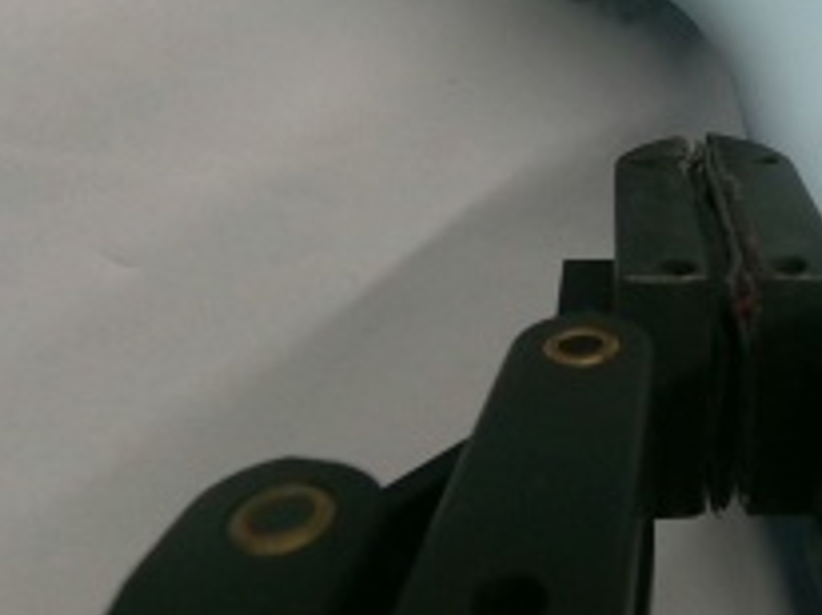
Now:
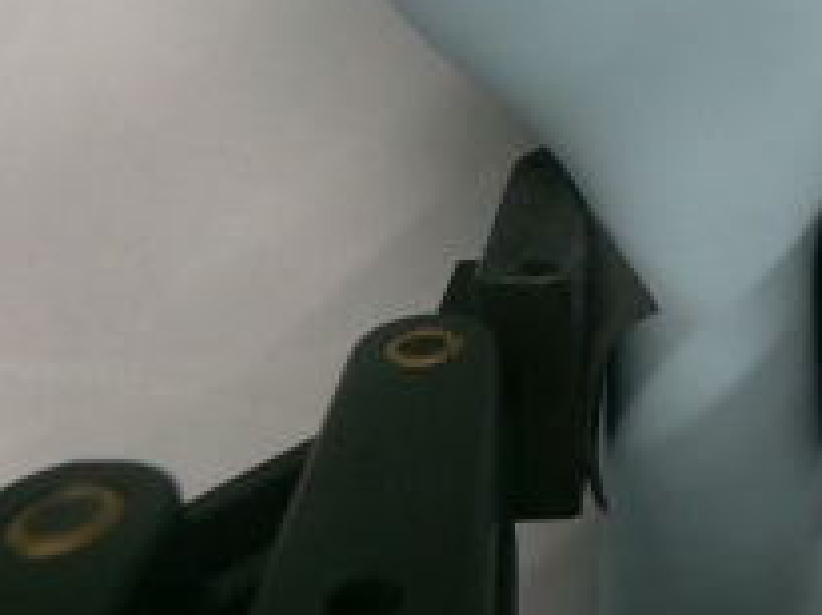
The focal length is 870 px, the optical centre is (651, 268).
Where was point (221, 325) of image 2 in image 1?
[246, 123]
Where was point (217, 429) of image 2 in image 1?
[241, 223]
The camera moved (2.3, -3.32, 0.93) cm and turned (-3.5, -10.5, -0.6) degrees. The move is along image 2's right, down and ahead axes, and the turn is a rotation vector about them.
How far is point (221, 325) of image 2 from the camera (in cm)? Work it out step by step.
Match in image 1: (246, 123)
Lens distortion: small
Without the rotation = (246, 123) rotated by (3.5, 10.5, 0.6) degrees = (425, 76)
Disparity in y = 76 - 325 = -249 px
Pixels from centre = 76 - 268 = -192 px
Depth = (focal length * move down - pixels from centre * move ahead) / disparity = (870 * (-3.32) - (-192) * 0.93) / (-249) = (-2888.4 - (-178.56)) / (-249) = -2709.84 / (-249) = 10.9 cm
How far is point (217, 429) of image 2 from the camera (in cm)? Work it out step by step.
Match in image 1: (241, 223)
Lens distortion: small
Without the rotation = (241, 223) rotated by (3.5, 10.5, 0.6) degrees = (421, 171)
Disparity in y = 171 - 429 = -258 px
Pixels from centre = 171 - 268 = -97 px
Depth = (focal length * move down - pixels from centre * move ahead) / disparity = (870 * (-3.32) - (-97) * 0.93) / (-258) = (-2888.4 - (-90.21)) / (-258) = -2798.19 / (-258) = 10.8 cm
